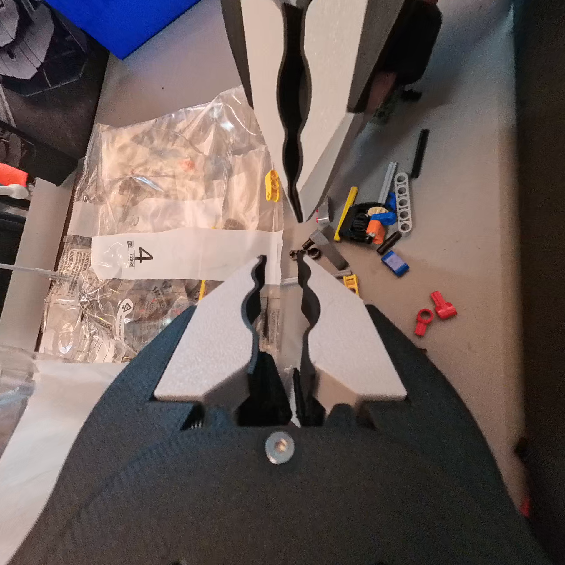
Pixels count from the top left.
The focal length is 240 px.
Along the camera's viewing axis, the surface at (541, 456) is 3.9 inches out.
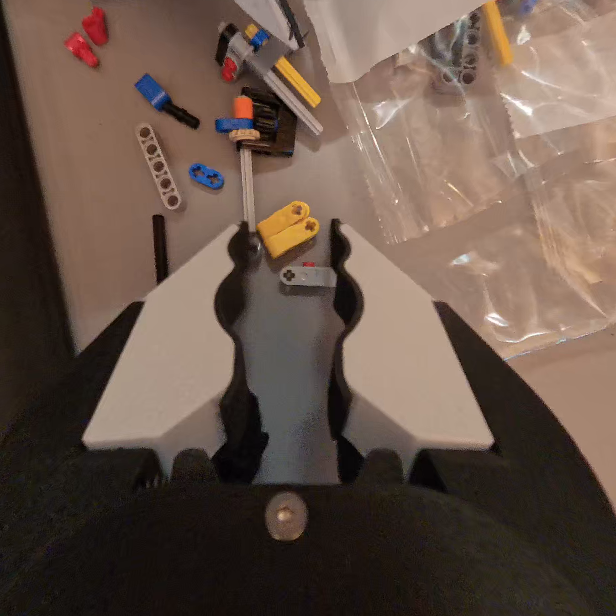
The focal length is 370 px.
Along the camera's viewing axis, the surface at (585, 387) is 6.4 inches out.
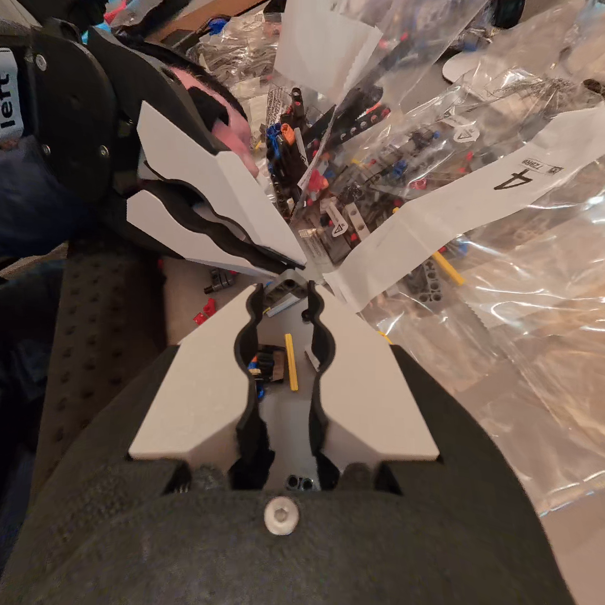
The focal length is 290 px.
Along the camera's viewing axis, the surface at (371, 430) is 2.7 inches out.
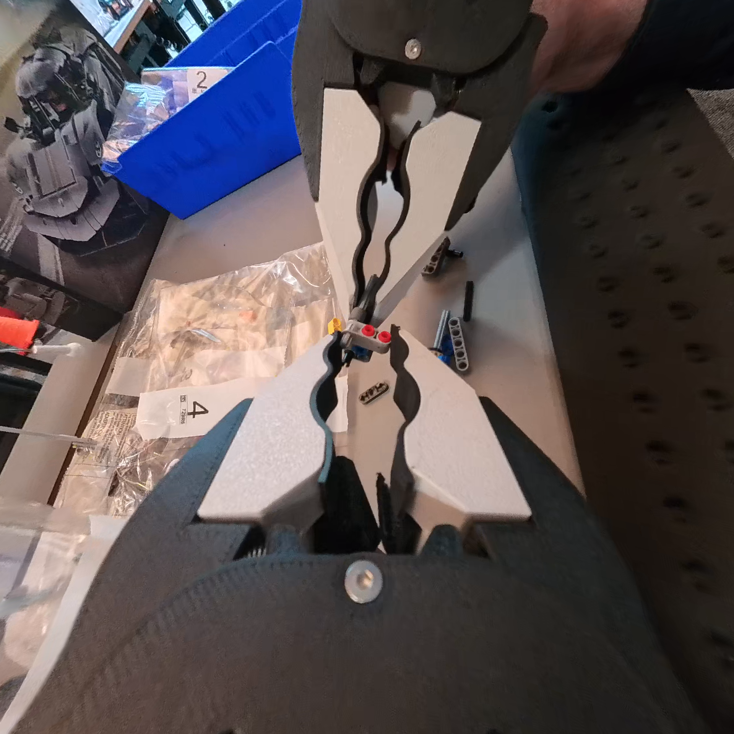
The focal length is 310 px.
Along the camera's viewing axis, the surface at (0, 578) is 5.6 inches out.
